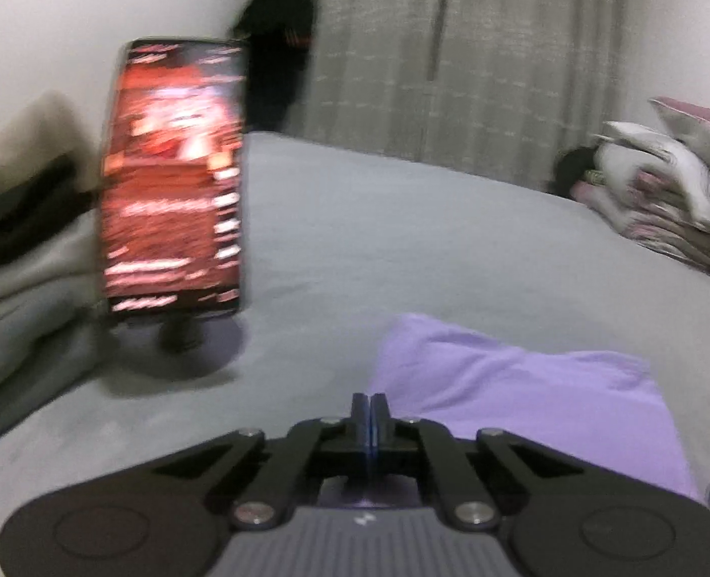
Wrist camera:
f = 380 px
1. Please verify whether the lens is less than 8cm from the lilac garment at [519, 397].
no
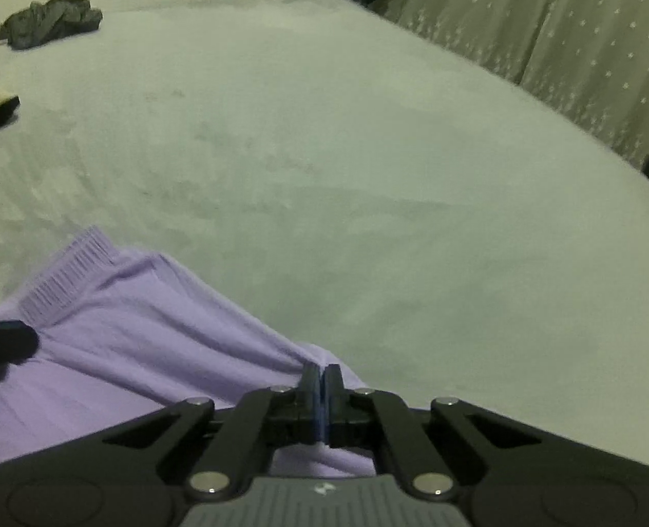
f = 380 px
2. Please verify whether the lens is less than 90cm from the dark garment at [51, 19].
yes
